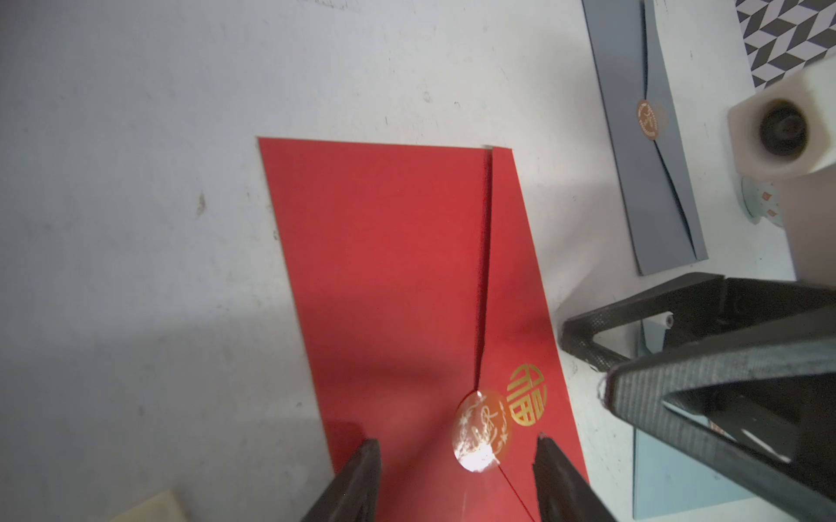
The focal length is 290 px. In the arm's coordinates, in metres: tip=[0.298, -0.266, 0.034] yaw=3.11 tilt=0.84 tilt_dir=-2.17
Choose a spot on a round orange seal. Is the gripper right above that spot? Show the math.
Round orange seal: at (483, 416)
Going straight down, the gripper lands at: (418, 431)
Error right in the image: about 0.031 m
Error up in the image: about 0.002 m
Image right, in the arm's axes = (cos(yaw), sin(yaw)) = (cos(3.11), sin(3.11)) = (-1.000, 0.032)
Image up, in the arm's axes = (-sin(yaw), cos(yaw)) = (-0.032, -1.000)
Move = error right * image right + error up * image up = 0.031 * (-1.000, 0.032) + 0.002 * (-0.032, -1.000) = (-0.031, -0.001) m
New position = tip + move = (0.298, -0.266) + (-0.031, -0.001) = (0.267, -0.267) m
Length of the move = sqrt((-0.031)^2 + (-0.001)^2) = 0.031 m
Lined up (within 0.02 m)? 0.031 >= 0.02, so no
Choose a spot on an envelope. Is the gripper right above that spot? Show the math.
Envelope: at (407, 245)
Going straight down, the gripper lands at: (418, 431)
Error right in the image: about -0.007 m
Error up in the image: about 0.067 m
Image right, in the arm's axes = (cos(yaw), sin(yaw)) = (cos(3.11), sin(3.11)) = (-1.000, 0.032)
Image up, in the arm's axes = (-sin(yaw), cos(yaw)) = (-0.032, -1.000)
Move = error right * image right + error up * image up = -0.007 * (-1.000, 0.032) + 0.067 * (-0.032, -1.000) = (0.005, -0.067) m
New position = tip + move = (0.298, -0.266) + (0.005, -0.067) = (0.303, -0.333) m
Length of the move = sqrt(0.005^2 + (-0.067)^2) = 0.067 m
Lined up (within 0.02 m)? 0.067 >= 0.02, so no
